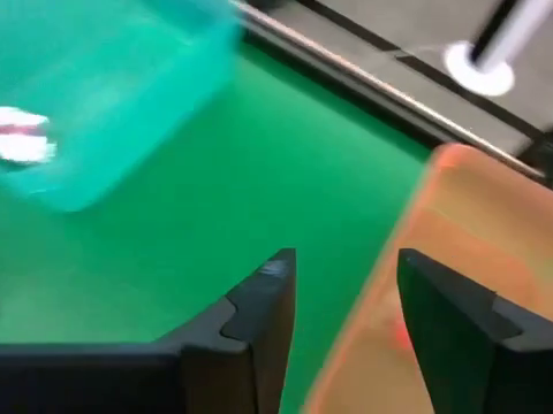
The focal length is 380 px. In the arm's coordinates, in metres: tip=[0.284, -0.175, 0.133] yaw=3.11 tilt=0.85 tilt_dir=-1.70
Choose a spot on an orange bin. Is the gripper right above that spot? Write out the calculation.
Orange bin: pixel (487, 222)
Where the gripper would land: (313, 341)
Gap right in the picture ≈ 0.123 m
Gap up in the picture ≈ 0.082 m
Picture right, in the arm's axes = (cos(yaw), sin(yaw)) = (cos(3.11), sin(3.11)) = (-1.000, 0.032)
Picture up, in the arm's axes = (-sin(yaw), cos(yaw)) = (-0.032, -1.000)
Move = gap right × picture right + gap up × picture up = 0.123 × (-1.000, 0.032) + 0.082 × (-0.032, -1.000) = (-0.126, -0.078) m
New position = tip + move = (0.284, -0.175) + (-0.126, -0.078) = (0.158, -0.253) m
Distance to move = √((-0.126)² + (-0.078)²) = 0.148 m
Lined up (within 0.02 m)? 0.148 ≥ 0.02, so no
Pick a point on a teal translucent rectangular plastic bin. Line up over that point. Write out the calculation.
Teal translucent rectangular plastic bin: pixel (111, 64)
Where the gripper would land: (313, 341)
Gap right in the picture ≈ -0.166 m
Gap up in the picture ≈ 0.204 m
Picture right, in the arm's axes = (cos(yaw), sin(yaw)) = (cos(3.11), sin(3.11)) = (-1.000, 0.032)
Picture up, in the arm's axes = (-sin(yaw), cos(yaw)) = (-0.032, -1.000)
Move = gap right × picture right + gap up × picture up = -0.166 × (-1.000, 0.032) + 0.204 × (-0.032, -1.000) = (0.159, -0.209) m
New position = tip + move = (0.284, -0.175) + (0.159, -0.209) = (0.443, -0.384) m
Distance to move = √(0.159² + (-0.209)²) = 0.263 m
Lined up before the move (within 0.02 m)? 0.263 ≥ 0.02, so no
